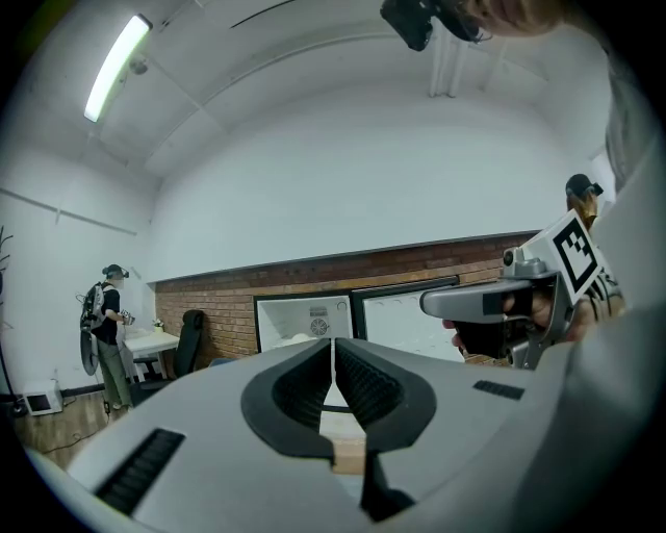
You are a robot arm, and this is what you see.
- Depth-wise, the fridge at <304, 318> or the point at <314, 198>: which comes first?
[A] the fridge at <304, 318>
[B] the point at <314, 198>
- A
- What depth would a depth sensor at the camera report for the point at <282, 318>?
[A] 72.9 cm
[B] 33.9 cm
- A
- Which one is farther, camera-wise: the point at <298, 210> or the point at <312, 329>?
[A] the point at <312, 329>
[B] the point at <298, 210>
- B
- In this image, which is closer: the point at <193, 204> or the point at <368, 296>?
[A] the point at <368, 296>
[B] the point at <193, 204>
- A
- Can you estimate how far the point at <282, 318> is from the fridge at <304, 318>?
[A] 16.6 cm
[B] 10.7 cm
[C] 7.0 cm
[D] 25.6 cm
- B
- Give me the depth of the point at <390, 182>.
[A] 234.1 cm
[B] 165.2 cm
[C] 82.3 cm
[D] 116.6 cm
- C
